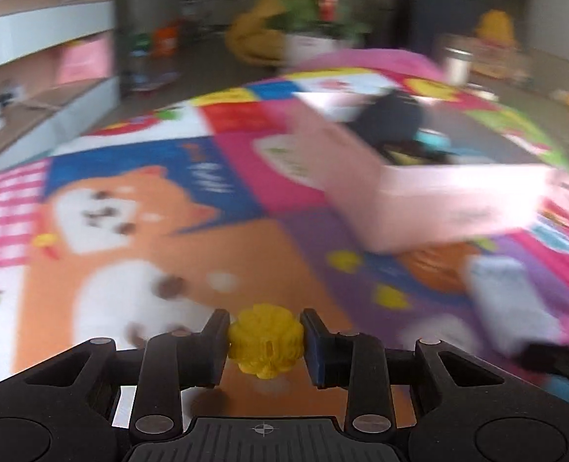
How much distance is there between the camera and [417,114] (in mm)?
336

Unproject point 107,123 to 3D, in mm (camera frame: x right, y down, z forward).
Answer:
(-1002, -616, 1861)

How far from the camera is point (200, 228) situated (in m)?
0.271

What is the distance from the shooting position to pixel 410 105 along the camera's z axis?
0.331 meters

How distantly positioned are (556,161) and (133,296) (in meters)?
0.640

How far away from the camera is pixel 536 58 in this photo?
70.42 inches

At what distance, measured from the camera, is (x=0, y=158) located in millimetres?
1036

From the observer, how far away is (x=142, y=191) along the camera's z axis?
0.311 m

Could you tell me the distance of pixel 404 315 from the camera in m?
0.211

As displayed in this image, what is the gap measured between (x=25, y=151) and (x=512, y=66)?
241.4 cm

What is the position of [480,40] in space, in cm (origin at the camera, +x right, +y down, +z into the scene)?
(114.6, -108.2, 169.4)

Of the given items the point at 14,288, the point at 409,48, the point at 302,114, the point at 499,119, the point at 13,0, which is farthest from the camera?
the point at 409,48

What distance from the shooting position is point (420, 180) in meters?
0.232

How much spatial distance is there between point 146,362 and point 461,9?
2.568m

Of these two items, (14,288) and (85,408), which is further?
(14,288)

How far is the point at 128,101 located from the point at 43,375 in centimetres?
251.7

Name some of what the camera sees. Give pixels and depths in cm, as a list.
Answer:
- yellow toy corn cob (264, 347): 12.3 cm

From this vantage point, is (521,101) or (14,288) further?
(521,101)
